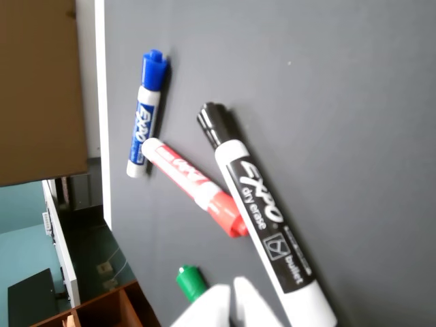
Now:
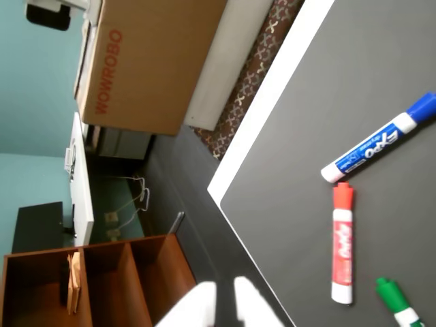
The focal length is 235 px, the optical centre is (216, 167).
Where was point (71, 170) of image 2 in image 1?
[52, 234]
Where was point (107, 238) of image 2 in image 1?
[105, 291]
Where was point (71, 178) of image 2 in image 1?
[54, 241]
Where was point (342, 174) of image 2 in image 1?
[139, 166]
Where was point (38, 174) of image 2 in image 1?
[20, 247]
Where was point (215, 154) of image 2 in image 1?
hidden
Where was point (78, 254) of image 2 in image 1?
[71, 317]
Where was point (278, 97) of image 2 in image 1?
[109, 106]
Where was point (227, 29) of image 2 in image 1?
[92, 54]
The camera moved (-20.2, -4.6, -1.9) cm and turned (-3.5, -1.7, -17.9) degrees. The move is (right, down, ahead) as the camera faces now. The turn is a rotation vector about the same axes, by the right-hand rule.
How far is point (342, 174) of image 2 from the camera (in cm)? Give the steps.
Match in image 1: (139, 166)
Lens distortion: small
Without the rotation = (139, 166) rotated by (3.5, 1.7, 17.9) degrees = (152, 129)
Disparity in x = 152 − 342 = -190 px
Pixels from centre = 152 − 216 = -64 px
Depth = (focal length × move right − pixels from centre × move ahead) ÷ disparity = (235 × (-20.2) − (-64) × (-1.9)) ÷ (-190) = (-4747 − 121.6) ÷ (-190) = -4868.6 ÷ (-190) = 25.6 cm
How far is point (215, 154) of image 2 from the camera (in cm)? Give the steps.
Match in image 1: hidden, so can't triangulate
Depth ≈ 74.2 cm
